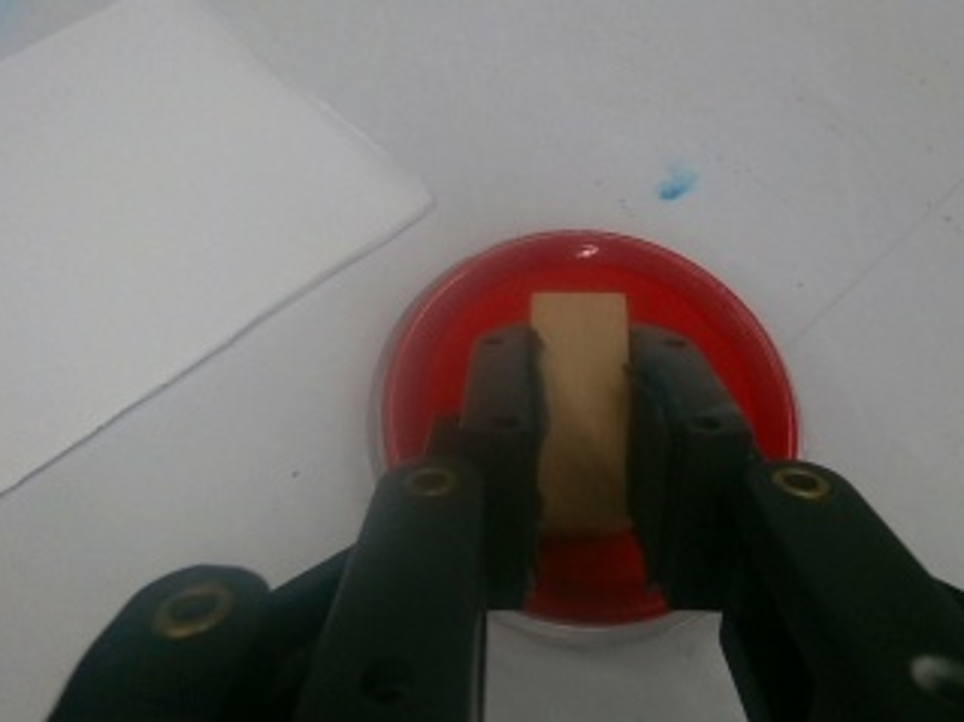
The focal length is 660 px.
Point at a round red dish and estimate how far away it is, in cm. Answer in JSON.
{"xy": [590, 578], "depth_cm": 10.0}
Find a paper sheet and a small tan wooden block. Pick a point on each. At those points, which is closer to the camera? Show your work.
Paper sheet: pixel (128, 191), depth: about 15.1 cm
Small tan wooden block: pixel (575, 318), depth: about 10.2 cm
Compare the depths: 10.2 < 15.1
Closer: small tan wooden block
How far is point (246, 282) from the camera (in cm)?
14.3
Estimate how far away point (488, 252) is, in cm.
13.1
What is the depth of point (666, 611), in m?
0.11
